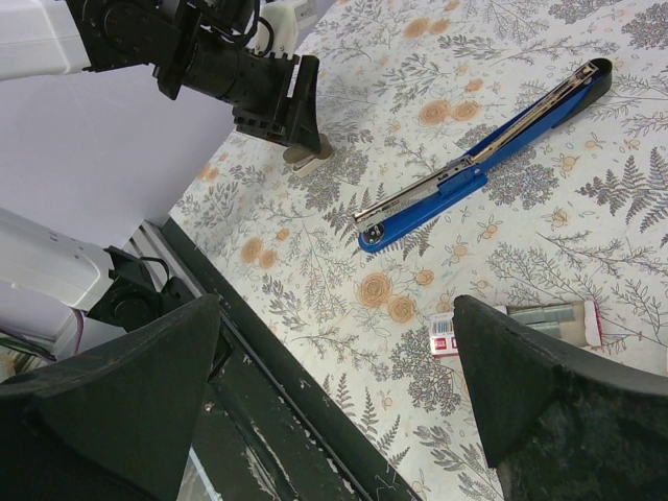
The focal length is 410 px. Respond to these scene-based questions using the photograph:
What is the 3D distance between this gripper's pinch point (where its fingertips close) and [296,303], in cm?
34.7

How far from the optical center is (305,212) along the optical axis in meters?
0.55

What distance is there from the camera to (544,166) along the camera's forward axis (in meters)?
0.40

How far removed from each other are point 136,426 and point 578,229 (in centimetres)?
37.4

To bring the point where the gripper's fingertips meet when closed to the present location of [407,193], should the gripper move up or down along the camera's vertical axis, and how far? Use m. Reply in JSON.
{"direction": "up", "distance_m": 0.083}

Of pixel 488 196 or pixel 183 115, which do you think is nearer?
pixel 488 196

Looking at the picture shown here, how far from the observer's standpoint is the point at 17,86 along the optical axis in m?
0.58

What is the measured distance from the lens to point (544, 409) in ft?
0.28

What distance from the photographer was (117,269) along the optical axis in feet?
1.48

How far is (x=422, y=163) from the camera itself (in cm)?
48.1

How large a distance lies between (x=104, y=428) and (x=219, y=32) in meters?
0.38

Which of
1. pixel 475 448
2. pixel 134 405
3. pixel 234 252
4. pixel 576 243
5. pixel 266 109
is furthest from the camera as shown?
pixel 234 252

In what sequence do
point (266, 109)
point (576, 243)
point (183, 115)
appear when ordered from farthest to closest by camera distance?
point (183, 115) → point (266, 109) → point (576, 243)

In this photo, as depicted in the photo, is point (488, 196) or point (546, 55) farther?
point (546, 55)

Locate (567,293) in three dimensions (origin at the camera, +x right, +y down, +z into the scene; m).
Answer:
(0.192, 0.032, 0.339)

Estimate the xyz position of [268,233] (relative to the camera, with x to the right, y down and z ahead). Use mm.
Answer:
(-96, -31, 572)

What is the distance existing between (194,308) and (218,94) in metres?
0.34

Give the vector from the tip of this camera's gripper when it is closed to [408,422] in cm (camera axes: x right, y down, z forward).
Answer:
(6.4, 13.0, 21.3)

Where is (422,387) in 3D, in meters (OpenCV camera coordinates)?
(0.076, 0.120, 0.369)

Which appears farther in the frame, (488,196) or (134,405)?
(488,196)

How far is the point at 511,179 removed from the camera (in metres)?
0.41

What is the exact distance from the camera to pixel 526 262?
1.207 feet

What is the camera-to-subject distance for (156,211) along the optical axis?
2.590 feet

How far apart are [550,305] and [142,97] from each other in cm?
68.8

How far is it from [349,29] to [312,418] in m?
0.62

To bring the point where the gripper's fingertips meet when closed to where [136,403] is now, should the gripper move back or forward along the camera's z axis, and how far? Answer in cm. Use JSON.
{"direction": "back", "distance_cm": 6.0}

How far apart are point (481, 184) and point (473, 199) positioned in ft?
0.06
